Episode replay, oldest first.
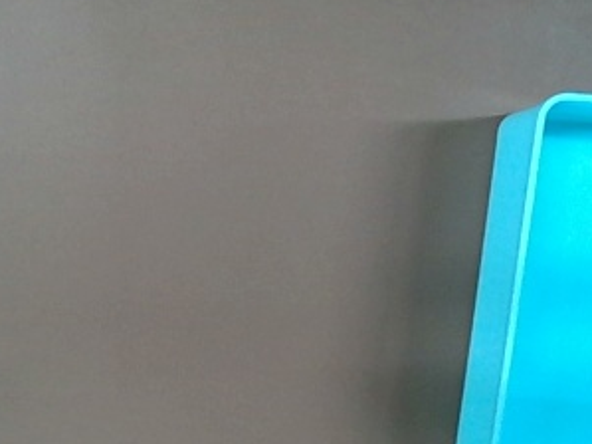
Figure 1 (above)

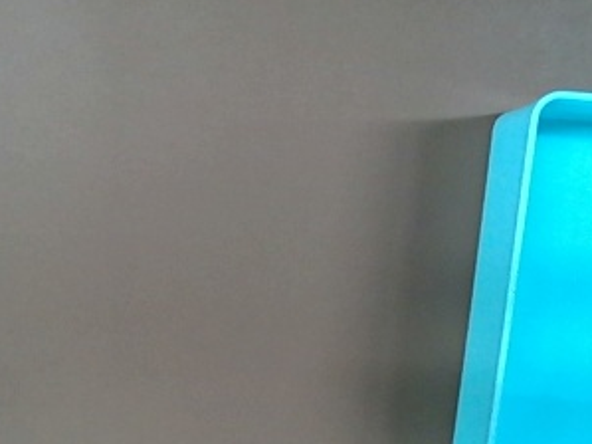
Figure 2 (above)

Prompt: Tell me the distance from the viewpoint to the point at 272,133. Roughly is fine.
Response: Close to 20 inches.

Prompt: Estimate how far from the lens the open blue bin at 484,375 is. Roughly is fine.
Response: Approximately 19 inches.

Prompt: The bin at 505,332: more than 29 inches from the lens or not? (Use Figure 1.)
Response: nope

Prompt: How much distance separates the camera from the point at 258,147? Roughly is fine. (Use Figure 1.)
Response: 20 inches, roughly.

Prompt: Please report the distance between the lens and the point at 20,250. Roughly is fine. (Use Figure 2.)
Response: 20 inches from the camera.

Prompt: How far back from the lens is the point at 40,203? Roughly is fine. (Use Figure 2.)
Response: Around 20 inches.

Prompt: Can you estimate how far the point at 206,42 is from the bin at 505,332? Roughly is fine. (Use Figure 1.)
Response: They're about 10 inches apart.

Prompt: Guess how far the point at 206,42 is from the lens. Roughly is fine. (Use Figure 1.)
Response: 20 inches.

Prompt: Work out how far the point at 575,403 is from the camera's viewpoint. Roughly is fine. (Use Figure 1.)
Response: 22 inches, roughly.

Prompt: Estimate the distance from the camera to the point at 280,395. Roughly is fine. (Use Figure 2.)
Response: Roughly 21 inches from the viewpoint.

